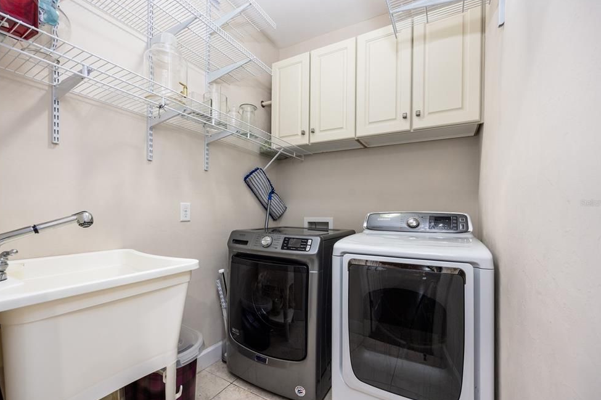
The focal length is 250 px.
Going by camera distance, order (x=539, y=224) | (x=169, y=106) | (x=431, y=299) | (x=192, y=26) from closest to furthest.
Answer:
(x=539, y=224) < (x=431, y=299) < (x=169, y=106) < (x=192, y=26)

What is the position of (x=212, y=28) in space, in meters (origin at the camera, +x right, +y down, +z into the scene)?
(-0.49, -0.96, 1.42)

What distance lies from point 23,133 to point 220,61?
1.26 metres

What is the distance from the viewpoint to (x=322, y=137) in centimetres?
195

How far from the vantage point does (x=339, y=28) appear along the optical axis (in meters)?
2.28

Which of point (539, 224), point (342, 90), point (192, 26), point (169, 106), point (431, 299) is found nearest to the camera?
point (539, 224)

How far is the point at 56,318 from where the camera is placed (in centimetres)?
68

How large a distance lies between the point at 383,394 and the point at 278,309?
67 cm

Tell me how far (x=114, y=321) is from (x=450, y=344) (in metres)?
1.27

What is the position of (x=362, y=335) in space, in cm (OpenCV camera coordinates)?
(30, 66, 123)

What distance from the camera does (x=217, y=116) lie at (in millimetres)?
1567

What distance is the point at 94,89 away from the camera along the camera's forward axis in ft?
3.87

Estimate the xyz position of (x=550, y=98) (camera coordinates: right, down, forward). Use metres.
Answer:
(0.62, -0.25, 0.64)

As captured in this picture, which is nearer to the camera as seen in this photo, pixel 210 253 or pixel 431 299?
pixel 431 299

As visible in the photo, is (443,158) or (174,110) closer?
(174,110)

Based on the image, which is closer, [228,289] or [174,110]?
[174,110]

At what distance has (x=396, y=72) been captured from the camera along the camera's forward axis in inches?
66.2

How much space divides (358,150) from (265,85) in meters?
1.11

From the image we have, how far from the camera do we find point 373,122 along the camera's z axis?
5.77 ft

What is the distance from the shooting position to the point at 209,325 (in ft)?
5.90

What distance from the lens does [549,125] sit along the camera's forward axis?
2.09ft

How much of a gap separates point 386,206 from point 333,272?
3.20 ft

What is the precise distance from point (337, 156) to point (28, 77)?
1910mm
